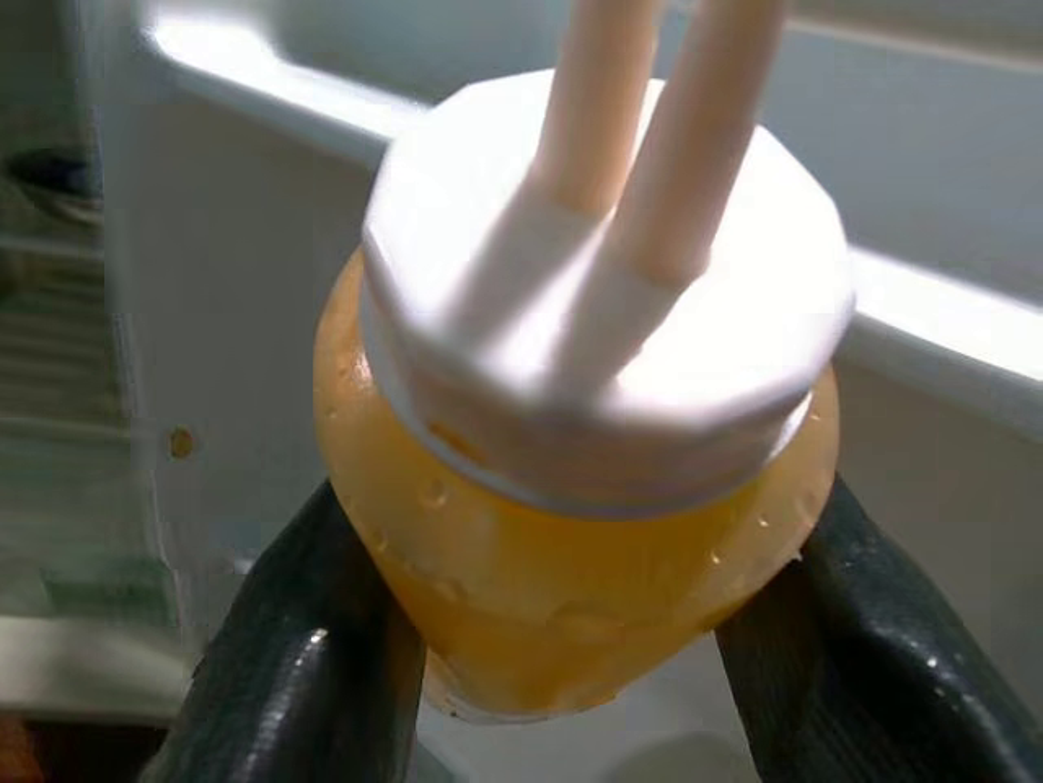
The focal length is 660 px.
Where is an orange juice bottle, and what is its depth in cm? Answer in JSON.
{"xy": [512, 509], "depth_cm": 5.6}
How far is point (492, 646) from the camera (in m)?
0.06
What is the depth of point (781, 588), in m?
0.07
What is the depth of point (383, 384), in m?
0.06
